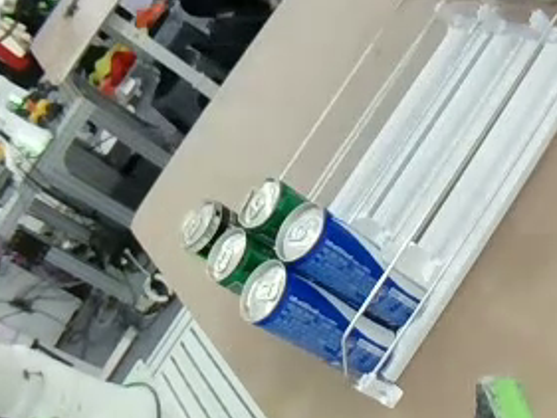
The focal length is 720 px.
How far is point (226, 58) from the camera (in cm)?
299.4
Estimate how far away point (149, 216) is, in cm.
113.2
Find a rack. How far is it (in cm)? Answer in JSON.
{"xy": [439, 151], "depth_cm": 69.6}
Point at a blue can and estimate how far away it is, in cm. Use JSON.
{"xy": [280, 302], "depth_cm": 52.9}
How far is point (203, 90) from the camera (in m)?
2.765
